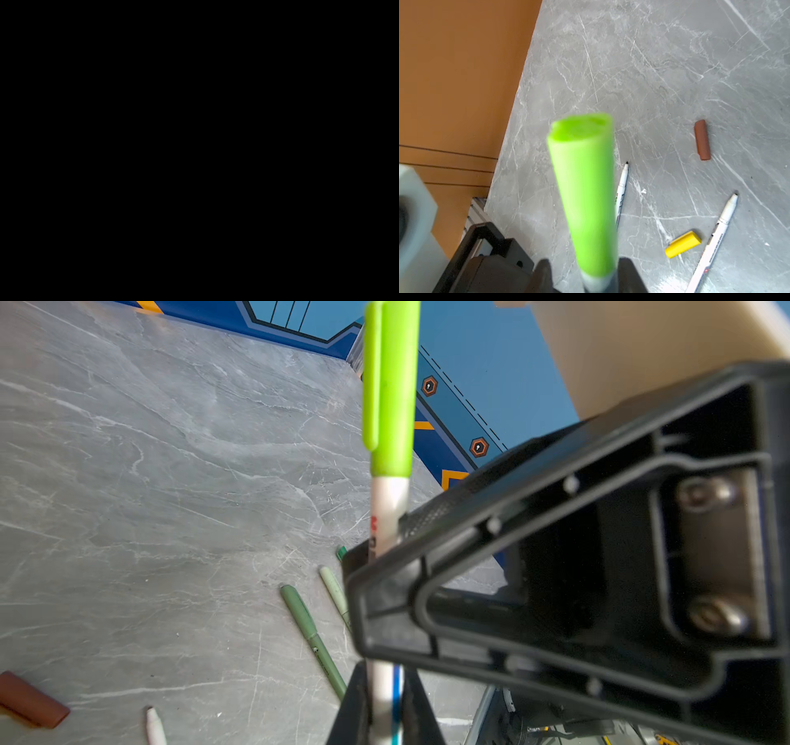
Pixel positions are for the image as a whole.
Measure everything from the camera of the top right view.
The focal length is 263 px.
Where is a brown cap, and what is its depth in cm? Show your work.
Position in the image: (702, 139)
Opposite edges: (699, 120), (705, 160)
Apparent span = sqrt((705 - 699)^2 + (160 - 120)^2) = 40 px
True span ≈ 4.3 cm
Depth = focal length * true span / apparent span = 263 * 4.3 / 40 = 28.3 cm
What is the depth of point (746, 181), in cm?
26.5
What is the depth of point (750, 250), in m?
0.251
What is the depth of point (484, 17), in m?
0.613
